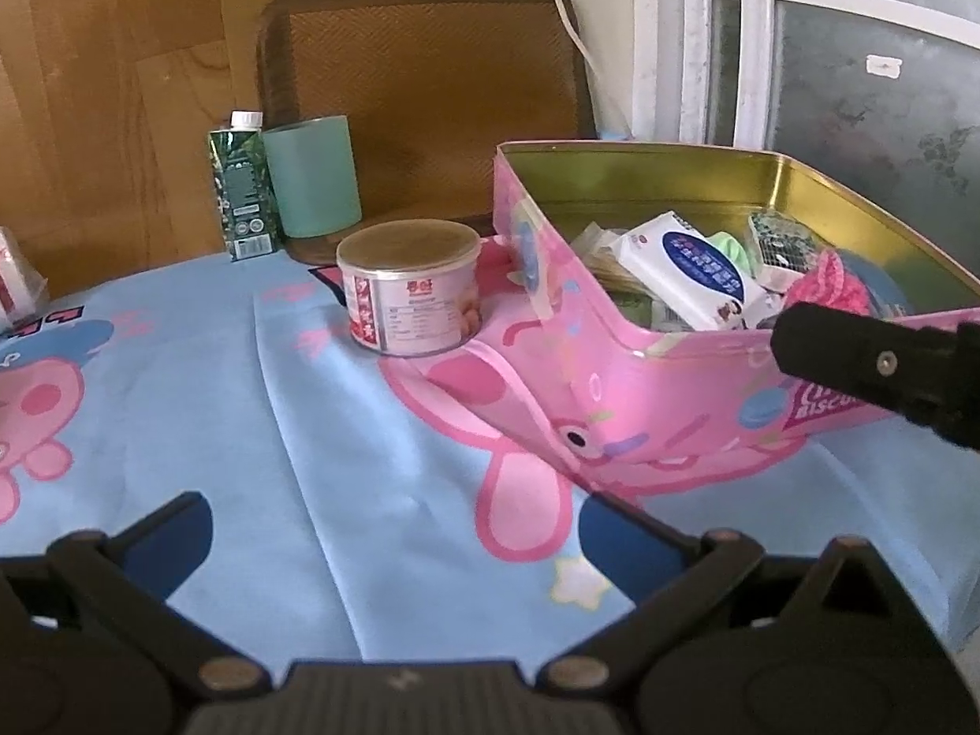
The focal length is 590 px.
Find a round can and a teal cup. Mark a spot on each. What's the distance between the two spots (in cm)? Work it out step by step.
Round can: pixel (409, 296), depth ≈ 30.2 cm
Teal cup: pixel (311, 178), depth ≈ 46.9 cm
Offset across the image ≈ 14.2 cm
Depth offset = 46.9 − 30.2 = 16.7 cm
Total distance = √(offset across the image² + depth offset²) = √(14.2² + 16.7²) = 21.9 cm
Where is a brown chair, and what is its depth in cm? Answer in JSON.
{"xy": [429, 80], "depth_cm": 51.9}
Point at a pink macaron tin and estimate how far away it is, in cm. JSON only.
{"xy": [665, 395], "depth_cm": 22.1}
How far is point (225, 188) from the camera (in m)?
0.460
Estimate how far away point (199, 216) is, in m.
0.523
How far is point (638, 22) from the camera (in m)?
0.583
